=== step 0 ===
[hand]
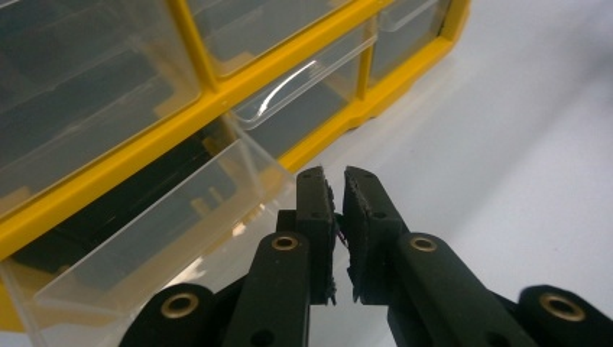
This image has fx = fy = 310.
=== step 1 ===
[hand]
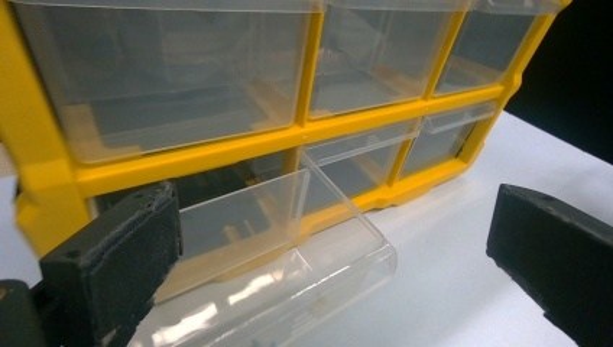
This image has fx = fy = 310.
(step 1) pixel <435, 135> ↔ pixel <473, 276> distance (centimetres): 14
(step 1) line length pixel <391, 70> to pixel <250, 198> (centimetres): 13
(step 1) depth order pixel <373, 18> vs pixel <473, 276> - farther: pixel <473, 276>
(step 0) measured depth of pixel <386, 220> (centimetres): 8
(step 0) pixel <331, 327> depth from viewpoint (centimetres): 21
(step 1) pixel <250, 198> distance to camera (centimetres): 18
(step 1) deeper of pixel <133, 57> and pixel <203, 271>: pixel <203, 271>
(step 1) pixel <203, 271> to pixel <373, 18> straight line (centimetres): 19
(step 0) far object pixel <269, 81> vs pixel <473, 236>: pixel <473, 236>
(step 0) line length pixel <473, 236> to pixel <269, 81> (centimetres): 19
